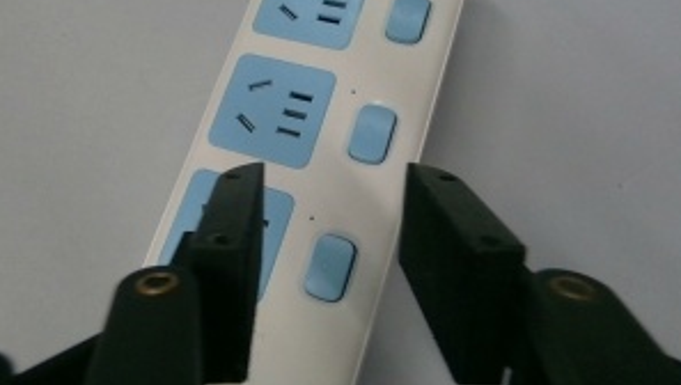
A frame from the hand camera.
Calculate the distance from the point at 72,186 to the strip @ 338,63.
116 millimeters
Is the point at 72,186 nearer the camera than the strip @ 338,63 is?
no
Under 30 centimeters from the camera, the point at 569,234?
yes
